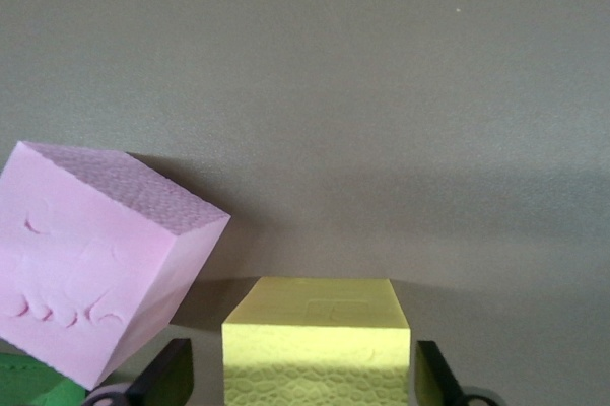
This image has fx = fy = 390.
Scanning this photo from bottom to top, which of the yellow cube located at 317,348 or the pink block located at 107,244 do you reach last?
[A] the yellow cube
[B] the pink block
B

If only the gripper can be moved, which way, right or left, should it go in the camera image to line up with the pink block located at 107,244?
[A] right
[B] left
B

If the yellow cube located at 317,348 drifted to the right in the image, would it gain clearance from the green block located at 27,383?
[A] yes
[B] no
A

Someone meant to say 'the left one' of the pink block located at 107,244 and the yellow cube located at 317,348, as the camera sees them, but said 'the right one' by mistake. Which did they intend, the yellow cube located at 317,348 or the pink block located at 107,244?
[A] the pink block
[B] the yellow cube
A

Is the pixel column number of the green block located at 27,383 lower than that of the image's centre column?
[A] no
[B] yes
B

